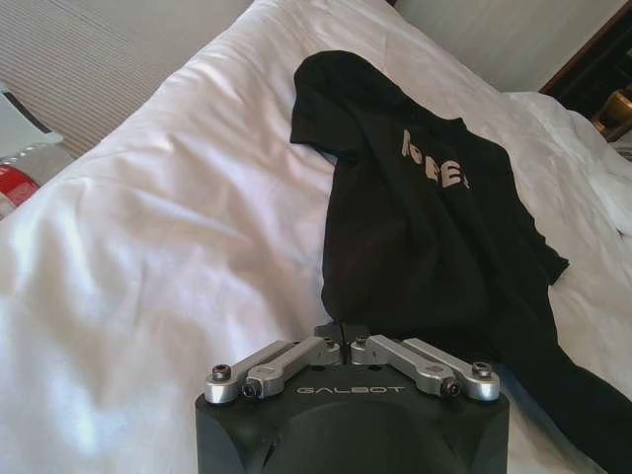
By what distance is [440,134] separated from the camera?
0.72 meters

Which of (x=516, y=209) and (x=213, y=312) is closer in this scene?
(x=213, y=312)

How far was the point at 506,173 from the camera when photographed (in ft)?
2.45

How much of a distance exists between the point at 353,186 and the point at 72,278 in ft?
1.00

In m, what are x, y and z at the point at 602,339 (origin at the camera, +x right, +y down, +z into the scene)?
(0.435, 0.147, 0.588)

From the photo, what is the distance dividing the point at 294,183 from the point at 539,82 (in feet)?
12.49

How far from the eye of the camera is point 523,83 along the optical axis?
3.40 meters

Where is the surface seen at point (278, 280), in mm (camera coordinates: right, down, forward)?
(-33, 33, 334)

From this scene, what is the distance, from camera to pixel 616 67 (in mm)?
3050

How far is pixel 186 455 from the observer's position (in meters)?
0.21

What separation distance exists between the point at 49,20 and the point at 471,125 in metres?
0.91

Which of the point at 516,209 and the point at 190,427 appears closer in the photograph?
the point at 190,427

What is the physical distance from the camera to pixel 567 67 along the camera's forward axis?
3191mm

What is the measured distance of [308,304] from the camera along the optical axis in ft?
1.10

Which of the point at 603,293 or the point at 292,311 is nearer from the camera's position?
the point at 292,311

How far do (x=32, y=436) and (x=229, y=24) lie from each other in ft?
3.63

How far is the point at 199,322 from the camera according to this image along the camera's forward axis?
269mm

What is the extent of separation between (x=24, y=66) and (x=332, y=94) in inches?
18.68

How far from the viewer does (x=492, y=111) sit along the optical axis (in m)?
1.17

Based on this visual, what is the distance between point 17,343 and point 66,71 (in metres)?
0.59

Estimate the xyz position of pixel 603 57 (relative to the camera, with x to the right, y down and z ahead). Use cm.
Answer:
(225.5, -145.9, 303.8)

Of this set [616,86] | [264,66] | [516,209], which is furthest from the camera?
[616,86]

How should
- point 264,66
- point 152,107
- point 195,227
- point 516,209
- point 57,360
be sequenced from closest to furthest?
point 57,360 < point 195,227 < point 152,107 < point 264,66 < point 516,209
